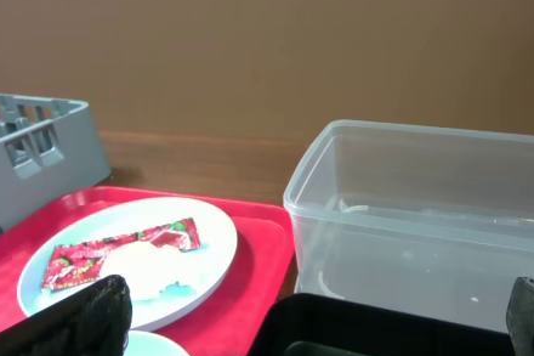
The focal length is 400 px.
In the wrist image, what vertical offset does the black tray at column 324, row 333 have from the end effector's pointing axis? [m] A rough figure will do.
Answer: down: 0.17
How far must the jaws travel forward to reach the level of the black tray? [m] A rough figure will do. Number only.
Answer: 0.14
